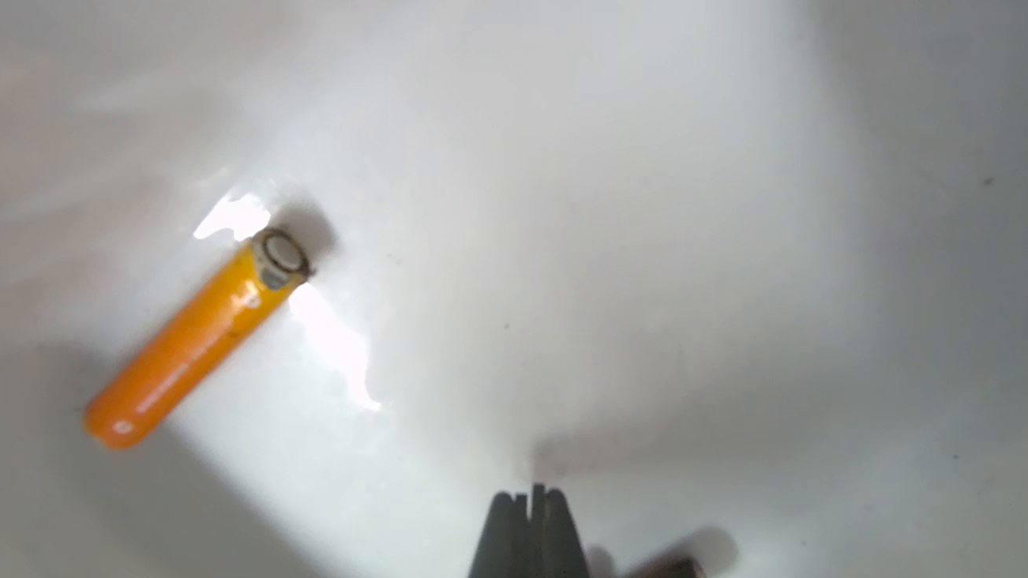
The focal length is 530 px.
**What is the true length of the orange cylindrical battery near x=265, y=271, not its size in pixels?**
4.7 cm.

